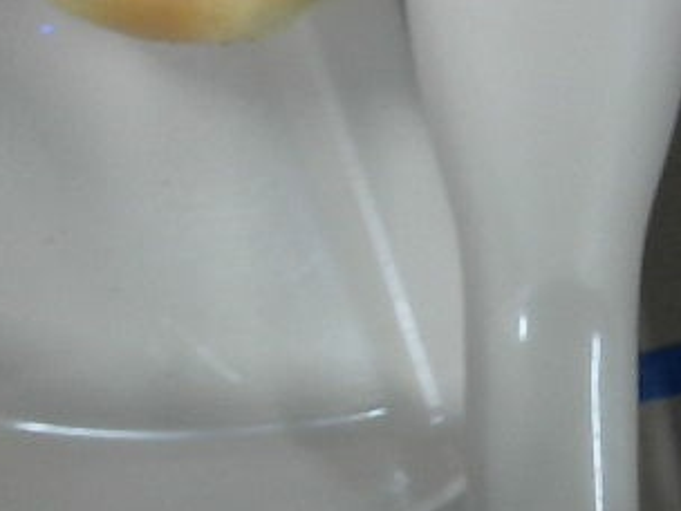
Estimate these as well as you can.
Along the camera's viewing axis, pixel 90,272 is 207 millimeters out.
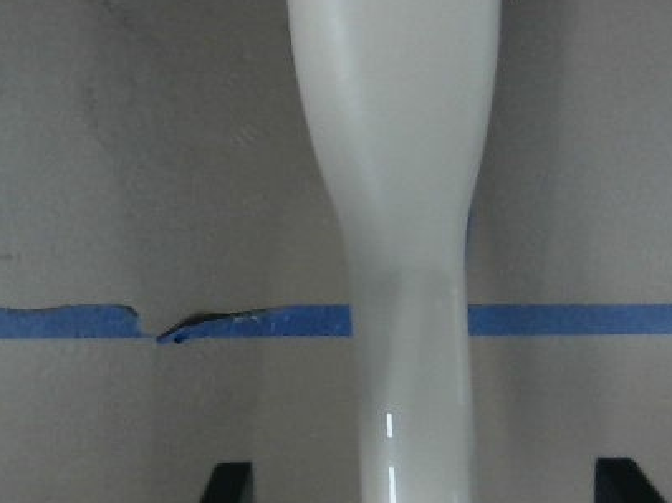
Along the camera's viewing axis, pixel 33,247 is 200 millimeters out.
